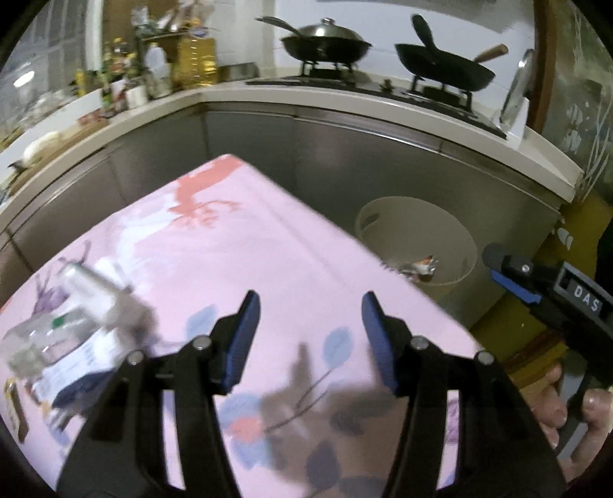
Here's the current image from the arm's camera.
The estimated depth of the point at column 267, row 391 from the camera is 6.4 inches.
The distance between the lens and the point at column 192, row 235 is 11.2 inches.
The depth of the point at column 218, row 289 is 9.0 inches.
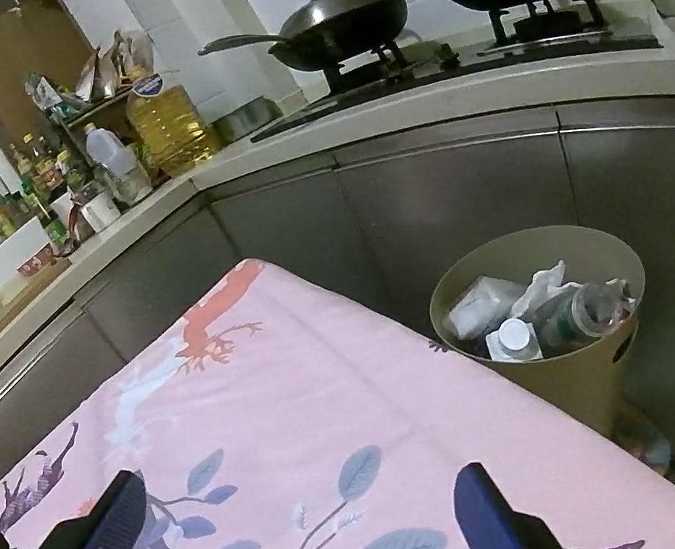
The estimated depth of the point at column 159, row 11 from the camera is 43.3 inches.
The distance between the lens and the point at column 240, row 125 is 46.0 inches.
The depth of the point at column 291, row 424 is 12.8 inches.
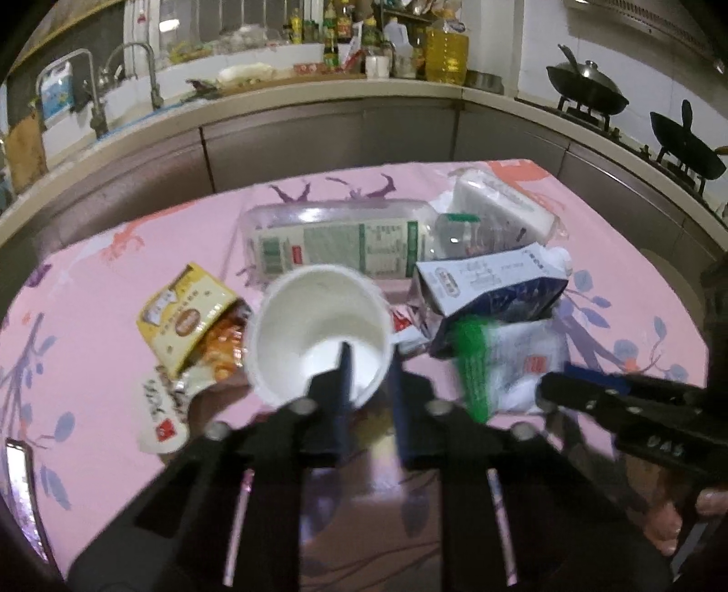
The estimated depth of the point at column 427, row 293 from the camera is 6.4 inches.
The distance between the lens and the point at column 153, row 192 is 15.7 inches.
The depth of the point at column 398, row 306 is 7.9 inches.
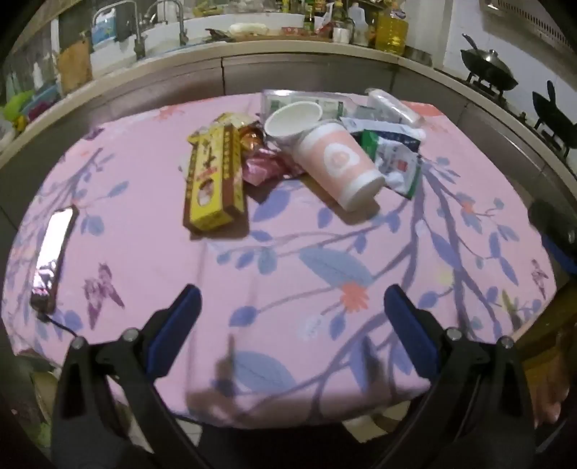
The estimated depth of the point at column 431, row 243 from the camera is 8.3 inches.
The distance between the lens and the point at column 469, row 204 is 10.8 inches.
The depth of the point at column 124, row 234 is 7.7 inches.
